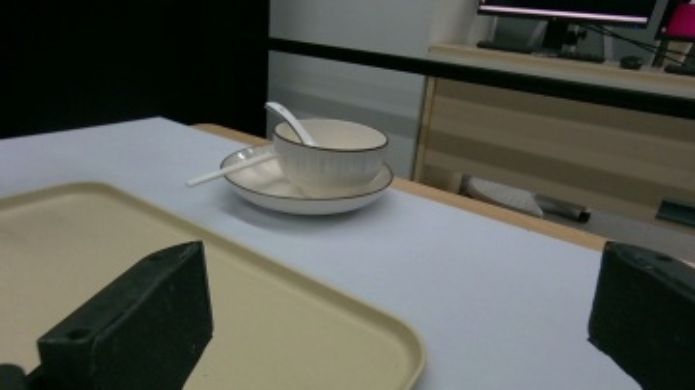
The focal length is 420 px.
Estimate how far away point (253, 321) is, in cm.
26.3
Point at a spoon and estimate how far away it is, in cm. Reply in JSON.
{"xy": [273, 107], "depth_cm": 44.5}
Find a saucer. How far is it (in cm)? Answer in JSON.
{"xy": [292, 201], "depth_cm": 37.4}
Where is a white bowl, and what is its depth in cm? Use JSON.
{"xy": [333, 168], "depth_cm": 38.3}
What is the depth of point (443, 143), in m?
1.493
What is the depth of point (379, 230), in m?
0.396
